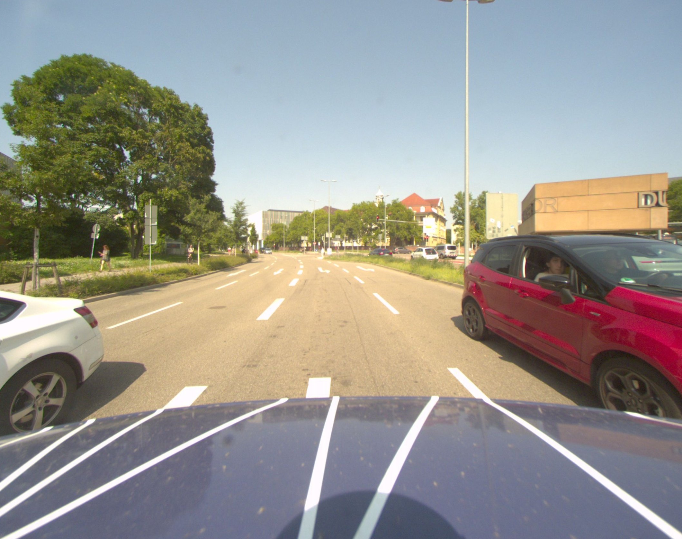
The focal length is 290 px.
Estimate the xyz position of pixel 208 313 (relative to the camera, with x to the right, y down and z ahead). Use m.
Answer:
(-3.62, 1.18, 7.92)

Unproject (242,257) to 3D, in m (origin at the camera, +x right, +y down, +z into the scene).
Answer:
(-11.22, -1.38, 32.80)

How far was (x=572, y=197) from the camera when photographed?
2731cm

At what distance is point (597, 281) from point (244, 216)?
3123 centimetres

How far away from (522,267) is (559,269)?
1.60 metres

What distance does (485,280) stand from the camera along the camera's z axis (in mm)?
4373

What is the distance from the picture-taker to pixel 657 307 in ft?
7.94

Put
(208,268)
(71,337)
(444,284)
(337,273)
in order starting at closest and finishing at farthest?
(71,337) → (444,284) → (337,273) → (208,268)

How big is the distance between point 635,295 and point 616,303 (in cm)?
151

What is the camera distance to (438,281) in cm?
1221

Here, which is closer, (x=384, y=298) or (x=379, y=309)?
(x=379, y=309)

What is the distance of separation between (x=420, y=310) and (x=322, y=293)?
424 cm

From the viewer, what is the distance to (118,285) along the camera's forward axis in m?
11.4

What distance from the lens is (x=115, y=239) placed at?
34.2 m

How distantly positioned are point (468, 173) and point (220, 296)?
1114 cm

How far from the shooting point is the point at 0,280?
1189 centimetres

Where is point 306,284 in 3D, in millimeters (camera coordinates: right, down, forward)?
(-1622, 679, 13468)

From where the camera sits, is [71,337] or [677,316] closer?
[677,316]

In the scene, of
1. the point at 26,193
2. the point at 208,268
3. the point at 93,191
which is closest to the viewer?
the point at 26,193

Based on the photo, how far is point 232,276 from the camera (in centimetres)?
1861

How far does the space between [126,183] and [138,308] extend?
21612mm

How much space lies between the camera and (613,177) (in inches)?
1019

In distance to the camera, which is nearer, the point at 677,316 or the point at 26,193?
the point at 677,316
